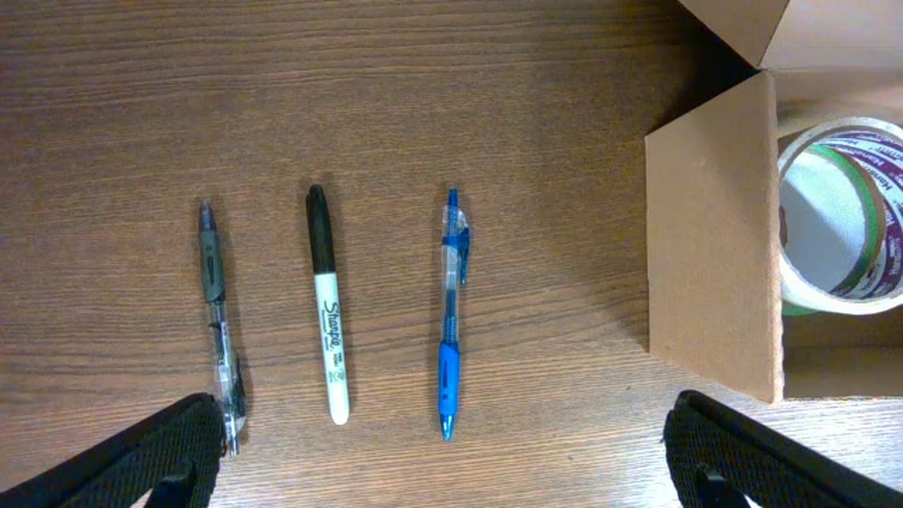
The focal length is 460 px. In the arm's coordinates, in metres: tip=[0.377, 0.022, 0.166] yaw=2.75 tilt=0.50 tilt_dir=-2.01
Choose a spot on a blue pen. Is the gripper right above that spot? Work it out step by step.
Blue pen: at (456, 240)
Spot straight below the gripper: (442, 325)
Gap right in the picture ≈ 0.008 m
Gap up in the picture ≈ 0.049 m
Picture right, in the arm's axes = (cos(yaw), sin(yaw)) = (cos(2.75), sin(2.75)) = (-0.924, 0.382)
Picture up, in the arm's axes = (-sin(yaw), cos(yaw)) = (-0.382, -0.924)
Move = gap right × picture right + gap up × picture up = 0.008 × (-0.924, 0.382) + 0.049 × (-0.382, -0.924) = (-0.026, -0.042) m
New position = tip + move = (0.377, 0.022) + (-0.026, -0.042) = (0.351, -0.020) m
Length of the move = √((-0.026)² + (-0.042)²) = 0.049 m
Lined up (within 0.02 m)? 0.049 ≥ 0.02, so no
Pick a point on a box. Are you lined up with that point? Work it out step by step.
Box: at (823, 44)
Spot straight below the gripper: (442, 325)
Gap right in the picture ≈ 0.151 m
Gap up in the picture ≈ 0.123 m
Picture right, in the arm's axes = (cos(yaw), sin(yaw)) = (cos(2.75), sin(2.75)) = (-0.924, 0.382)
Picture up, in the arm's axes = (-sin(yaw), cos(yaw)) = (-0.382, -0.924)
Move = gap right × picture right + gap up × picture up = 0.151 × (-0.924, 0.382) + 0.123 × (-0.382, -0.924) = (-0.187, -0.056) m
New position = tip + move = (0.377, 0.022) + (-0.187, -0.056) = (0.190, -0.034) m
Length of the move = √((-0.187)² + (-0.056)²) = 0.195 m
Lined up (within 0.02 m)? 0.195 ≥ 0.02, so no
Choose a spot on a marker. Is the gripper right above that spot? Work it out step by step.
Marker: at (318, 212)
Spot straight below the gripper: (442, 325)
Gap right in the picture ≈ -0.071 m
Gap up in the picture ≈ 0.064 m
Picture right, in the arm's axes = (cos(yaw), sin(yaw)) = (cos(2.75), sin(2.75)) = (-0.924, 0.382)
Picture up, in the arm's axes = (-sin(yaw), cos(yaw)) = (-0.382, -0.924)
Move = gap right × picture right + gap up × picture up = -0.071 × (-0.924, 0.382) + 0.064 × (-0.382, -0.924) = (0.041, -0.086) m
New position = tip + move = (0.377, 0.022) + (0.041, -0.086) = (0.418, -0.064) m
Length of the move = √(0.041² + (-0.086)²) = 0.095 m
Lined up (within 0.02 m)? 0.095 ≥ 0.02, so no
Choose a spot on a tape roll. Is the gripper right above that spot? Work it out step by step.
Tape roll: at (841, 161)
Spot straight below the gripper: (442, 325)
Gap right in the picture ≈ 0.201 m
Gap up in the picture ≈ 0.087 m
Picture right, in the arm's axes = (cos(yaw), sin(yaw)) = (cos(2.75), sin(2.75)) = (-0.924, 0.382)
Picture up, in the arm's axes = (-sin(yaw), cos(yaw)) = (-0.382, -0.924)
Move = gap right × picture right + gap up × picture up = 0.201 × (-0.924, 0.382) + 0.087 × (-0.382, -0.924) = (-0.219, -0.004) m
New position = tip + move = (0.377, 0.022) + (-0.219, -0.004) = (0.158, 0.018) m
Length of the move = √((-0.219)² + (-0.004)²) = 0.219 m
Lined up (within 0.02 m)? 0.219 ≥ 0.02, so no
